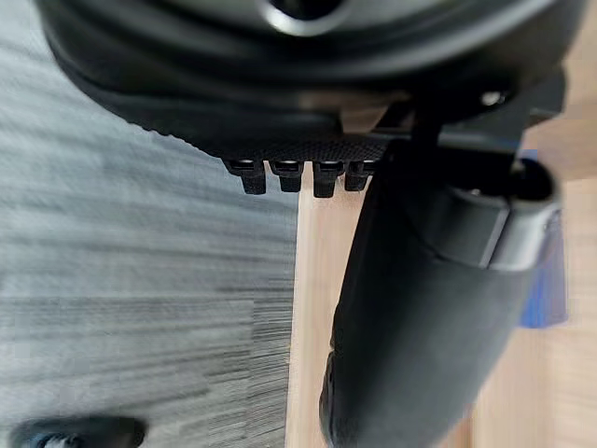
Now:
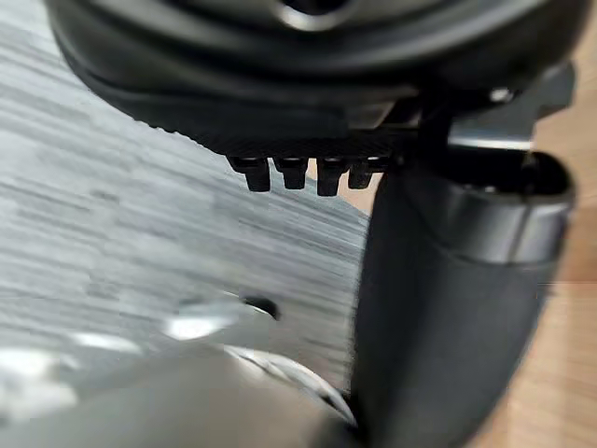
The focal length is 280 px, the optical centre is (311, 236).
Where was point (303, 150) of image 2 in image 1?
on the gripper
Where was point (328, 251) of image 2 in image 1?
[239, 203]
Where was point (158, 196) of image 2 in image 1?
[24, 159]
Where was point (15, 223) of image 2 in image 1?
out of view
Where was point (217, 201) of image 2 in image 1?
[104, 159]
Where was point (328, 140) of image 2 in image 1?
on the gripper
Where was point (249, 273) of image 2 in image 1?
[159, 234]
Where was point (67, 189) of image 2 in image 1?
out of view
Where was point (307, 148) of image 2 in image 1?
on the gripper
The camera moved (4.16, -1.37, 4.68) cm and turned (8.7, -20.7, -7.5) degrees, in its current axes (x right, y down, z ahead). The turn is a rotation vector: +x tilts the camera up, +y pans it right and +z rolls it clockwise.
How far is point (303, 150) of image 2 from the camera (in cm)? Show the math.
In image 1: it moves with the camera, so can't triangulate
Estimated depth ~ 7.3 cm
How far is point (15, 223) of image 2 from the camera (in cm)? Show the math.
In image 1: out of view, so can't triangulate
Estimated depth ~ 47.3 cm
